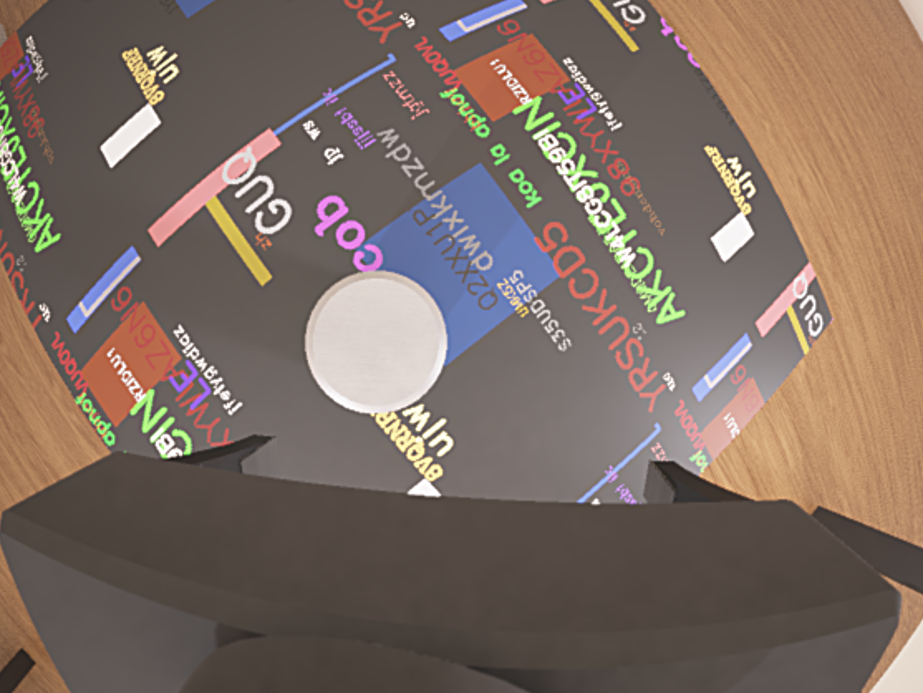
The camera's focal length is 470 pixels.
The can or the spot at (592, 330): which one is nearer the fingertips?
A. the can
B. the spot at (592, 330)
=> A.
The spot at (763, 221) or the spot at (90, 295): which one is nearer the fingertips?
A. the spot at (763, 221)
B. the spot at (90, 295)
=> B.
